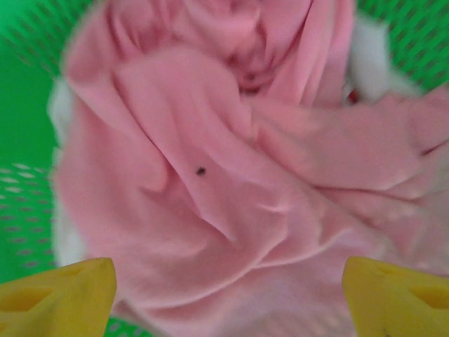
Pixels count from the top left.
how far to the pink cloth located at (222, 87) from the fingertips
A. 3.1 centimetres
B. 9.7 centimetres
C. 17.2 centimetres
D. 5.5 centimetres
B. 9.7 centimetres
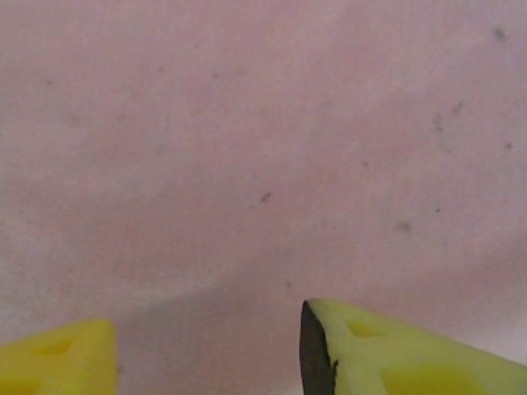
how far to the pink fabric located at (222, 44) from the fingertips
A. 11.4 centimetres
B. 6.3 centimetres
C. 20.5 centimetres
B. 6.3 centimetres
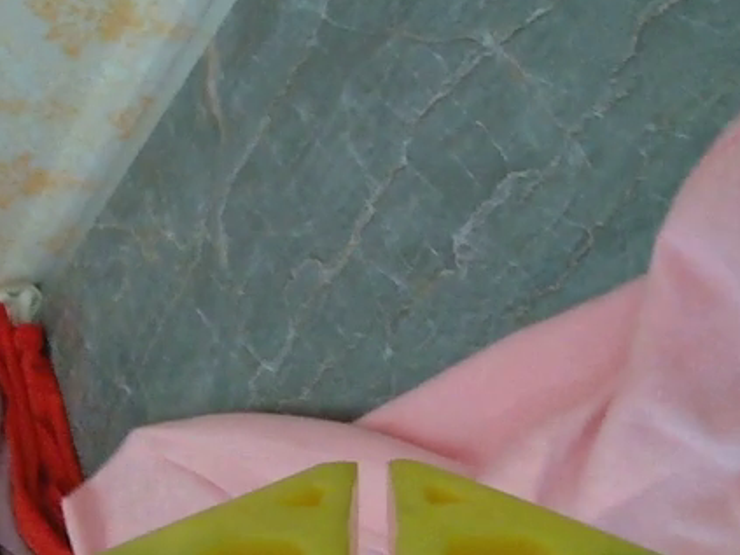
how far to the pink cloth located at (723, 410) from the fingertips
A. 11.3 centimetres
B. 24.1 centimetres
A. 11.3 centimetres
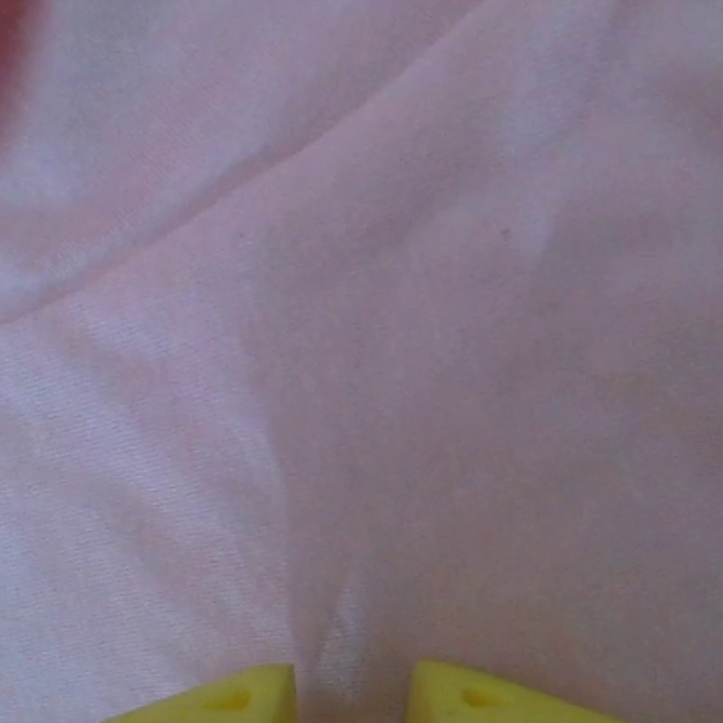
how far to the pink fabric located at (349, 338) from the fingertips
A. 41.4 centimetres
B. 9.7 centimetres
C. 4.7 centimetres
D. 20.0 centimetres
C. 4.7 centimetres
